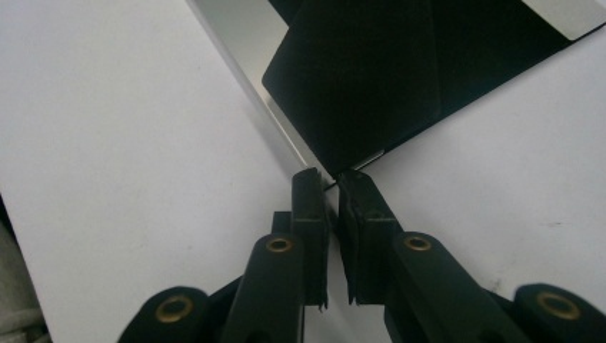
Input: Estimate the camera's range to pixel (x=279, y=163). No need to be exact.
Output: approx. 12cm
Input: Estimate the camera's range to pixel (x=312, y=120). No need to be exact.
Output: approx. 10cm
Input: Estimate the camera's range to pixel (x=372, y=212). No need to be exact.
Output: approx. 7cm
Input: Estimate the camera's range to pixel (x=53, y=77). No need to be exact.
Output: approx. 14cm
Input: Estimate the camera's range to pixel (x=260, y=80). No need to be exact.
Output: approx. 13cm
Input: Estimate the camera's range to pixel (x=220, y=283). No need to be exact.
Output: approx. 11cm
